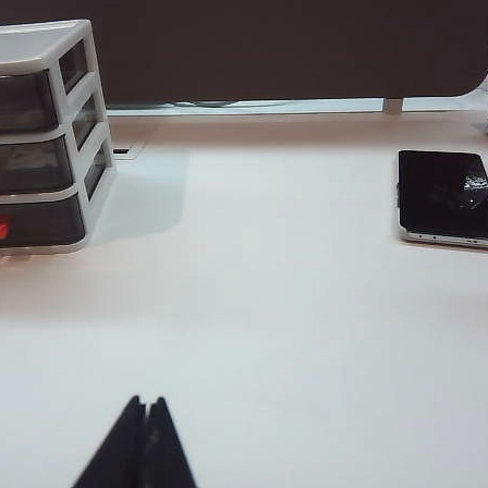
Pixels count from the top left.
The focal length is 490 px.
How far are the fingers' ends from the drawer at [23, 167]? 0.32 metres
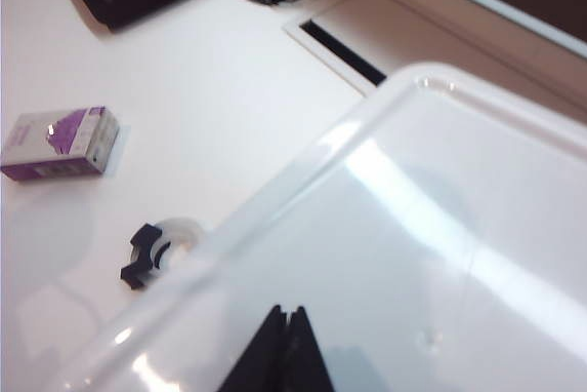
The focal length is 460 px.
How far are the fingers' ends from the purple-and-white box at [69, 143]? 0.33 metres
